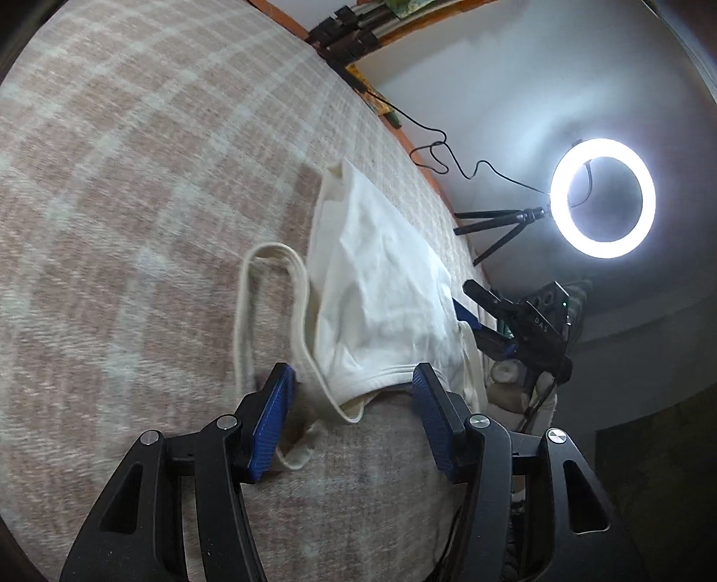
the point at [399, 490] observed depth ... 17.5 centimeters.
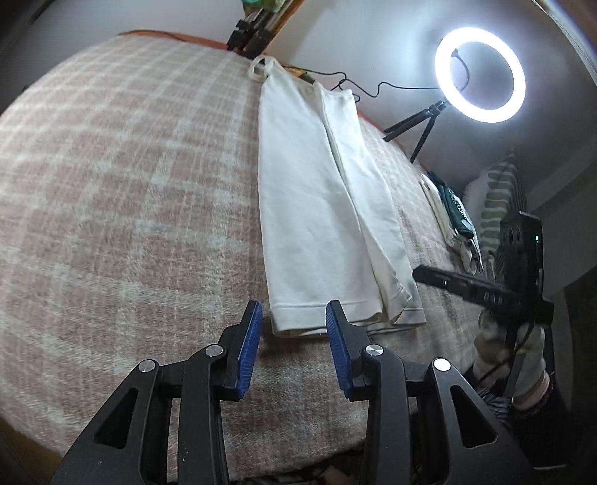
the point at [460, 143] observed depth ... 57.2 centimeters.
